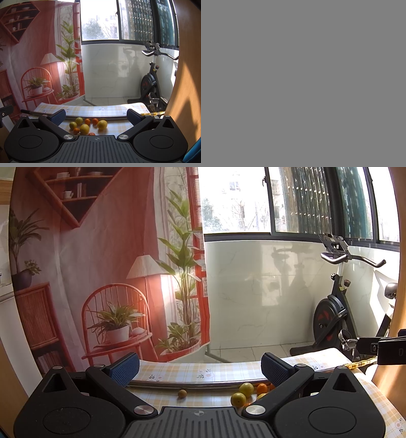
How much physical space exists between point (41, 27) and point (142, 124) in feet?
4.074

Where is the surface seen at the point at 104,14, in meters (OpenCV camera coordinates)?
(0.139, -1.294, 1.290)

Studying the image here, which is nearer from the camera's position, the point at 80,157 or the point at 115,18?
the point at 80,157

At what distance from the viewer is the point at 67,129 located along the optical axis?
0.521 metres

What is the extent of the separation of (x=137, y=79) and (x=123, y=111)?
114.3 cm

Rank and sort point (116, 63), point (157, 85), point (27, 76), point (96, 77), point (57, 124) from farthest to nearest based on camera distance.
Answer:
1. point (96, 77)
2. point (116, 63)
3. point (157, 85)
4. point (27, 76)
5. point (57, 124)

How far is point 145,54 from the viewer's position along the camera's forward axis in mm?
885

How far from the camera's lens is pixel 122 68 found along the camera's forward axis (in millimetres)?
1550

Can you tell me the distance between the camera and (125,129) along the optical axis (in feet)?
1.638

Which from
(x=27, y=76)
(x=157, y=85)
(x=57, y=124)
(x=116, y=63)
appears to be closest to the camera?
(x=57, y=124)

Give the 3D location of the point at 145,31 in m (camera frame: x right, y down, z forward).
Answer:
(0.955, -1.105, 1.401)

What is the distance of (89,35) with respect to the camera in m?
1.479

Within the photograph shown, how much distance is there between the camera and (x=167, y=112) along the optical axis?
1.382ft

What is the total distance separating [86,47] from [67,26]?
507 mm

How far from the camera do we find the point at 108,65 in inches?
60.61

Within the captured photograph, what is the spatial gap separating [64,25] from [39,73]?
27.34 inches

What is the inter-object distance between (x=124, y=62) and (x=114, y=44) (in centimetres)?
34.7

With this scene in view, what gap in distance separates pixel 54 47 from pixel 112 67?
0.978 metres

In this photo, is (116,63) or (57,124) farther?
(116,63)

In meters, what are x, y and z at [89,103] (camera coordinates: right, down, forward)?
(-0.111, 0.272, 1.578)

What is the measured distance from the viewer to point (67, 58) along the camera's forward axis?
117.5cm

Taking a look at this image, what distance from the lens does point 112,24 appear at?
1.361m

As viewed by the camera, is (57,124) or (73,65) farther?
(73,65)
